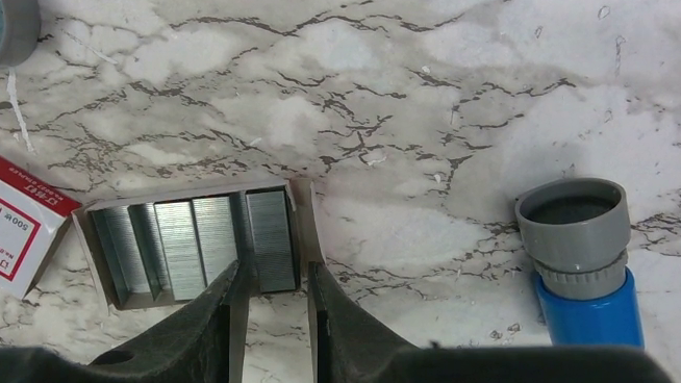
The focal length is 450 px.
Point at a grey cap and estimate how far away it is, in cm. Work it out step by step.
Location: (571, 213)
Opposite edges: (566, 179), (585, 299)
Span in the image = sqrt((585 - 566)**2 + (299 - 179)**2) = 121 px
True span ~ 3.9 cm
Depth = focal length * true span / span in the image = 450 * 3.9 / 121 = 14.5 cm
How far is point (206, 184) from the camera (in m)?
0.152
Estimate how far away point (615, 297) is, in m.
0.136
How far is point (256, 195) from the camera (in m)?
0.150
